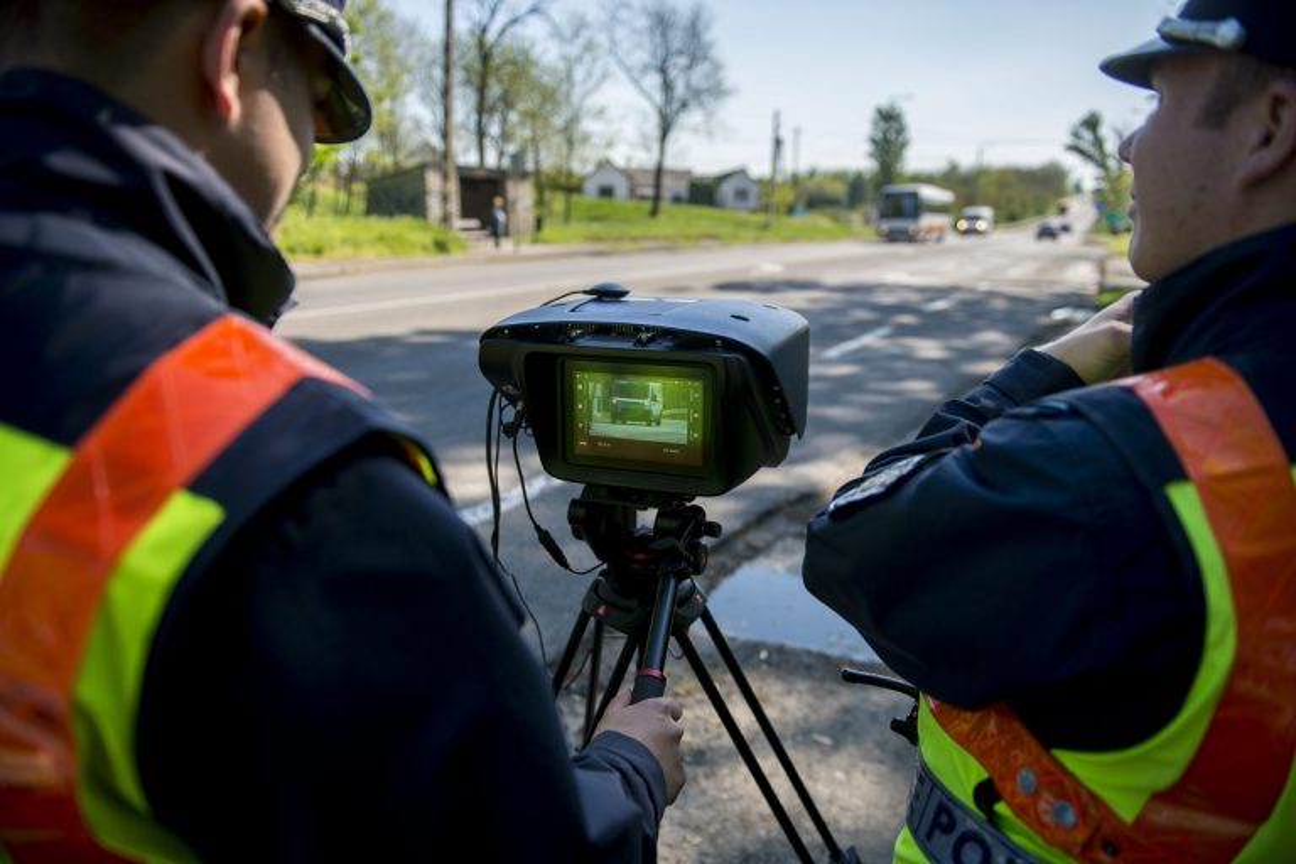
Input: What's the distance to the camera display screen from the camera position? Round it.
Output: Looks like 111 centimeters.
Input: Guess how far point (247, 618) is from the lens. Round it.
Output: 64 centimeters, roughly.
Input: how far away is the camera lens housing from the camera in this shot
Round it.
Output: Roughly 109 centimeters from the viewpoint.
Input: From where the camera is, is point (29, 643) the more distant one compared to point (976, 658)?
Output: No
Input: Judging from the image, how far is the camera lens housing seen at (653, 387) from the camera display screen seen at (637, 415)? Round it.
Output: It comes to 3 centimeters.
